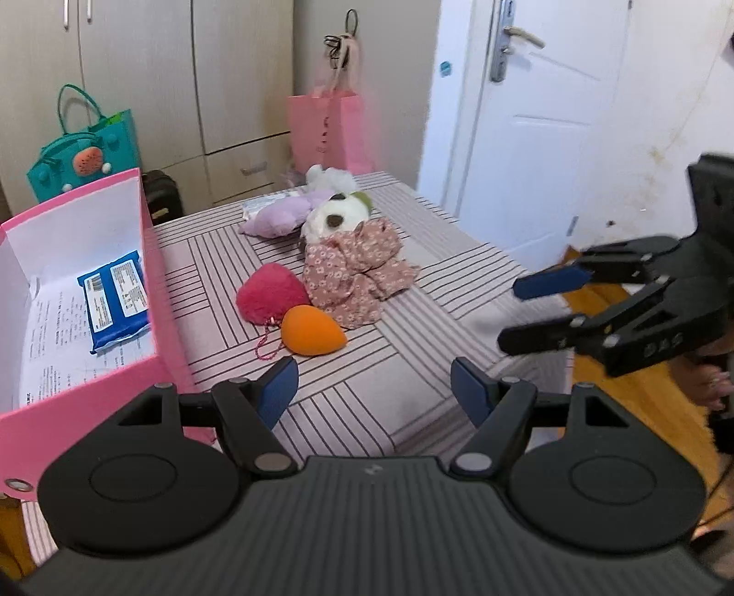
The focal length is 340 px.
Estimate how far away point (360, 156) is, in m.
0.84
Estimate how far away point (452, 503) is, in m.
0.05
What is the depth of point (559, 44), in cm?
67.6
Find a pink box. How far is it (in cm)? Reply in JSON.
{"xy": [85, 228], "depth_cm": 29.2}
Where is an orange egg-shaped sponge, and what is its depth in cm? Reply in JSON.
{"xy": [309, 332], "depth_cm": 26.2}
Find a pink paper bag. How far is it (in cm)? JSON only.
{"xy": [327, 118], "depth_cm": 84.5}
